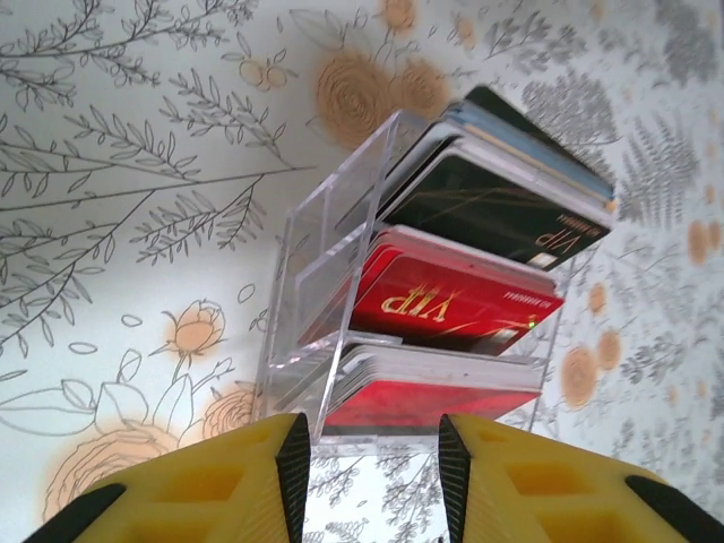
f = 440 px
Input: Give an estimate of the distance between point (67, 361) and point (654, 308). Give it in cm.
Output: 38.3 cm
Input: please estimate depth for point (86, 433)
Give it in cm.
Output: 13.6 cm
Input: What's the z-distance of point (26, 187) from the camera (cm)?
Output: 13.0 cm
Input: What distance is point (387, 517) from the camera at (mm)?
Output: 198 mm
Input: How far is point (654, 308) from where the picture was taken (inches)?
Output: 13.6 in
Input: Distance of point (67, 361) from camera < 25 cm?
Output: Yep
